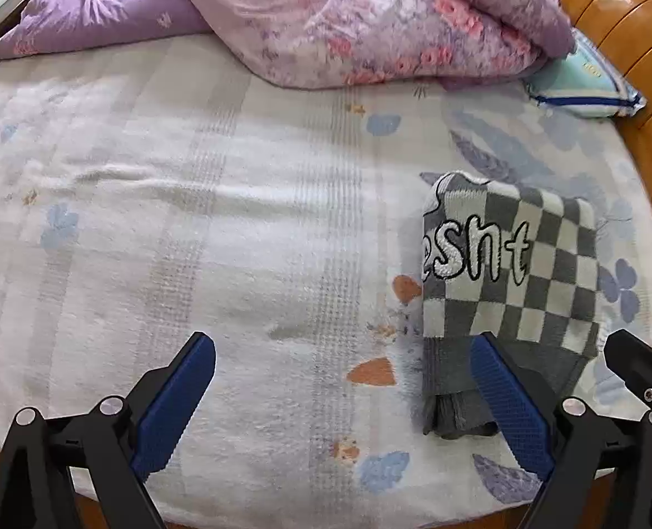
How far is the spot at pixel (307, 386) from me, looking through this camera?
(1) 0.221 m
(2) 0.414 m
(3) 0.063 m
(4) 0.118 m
(2) 0.414 m
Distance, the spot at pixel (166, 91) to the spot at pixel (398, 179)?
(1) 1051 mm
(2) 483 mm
(2) 483 mm
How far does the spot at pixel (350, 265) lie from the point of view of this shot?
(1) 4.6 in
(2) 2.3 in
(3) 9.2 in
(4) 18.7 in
(4) 18.7 in
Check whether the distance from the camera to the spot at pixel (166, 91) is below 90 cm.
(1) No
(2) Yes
(2) Yes
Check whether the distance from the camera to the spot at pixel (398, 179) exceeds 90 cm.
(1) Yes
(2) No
(2) No
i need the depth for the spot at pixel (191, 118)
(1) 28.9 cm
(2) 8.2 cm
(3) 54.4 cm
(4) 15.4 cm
(3) 54.4 cm
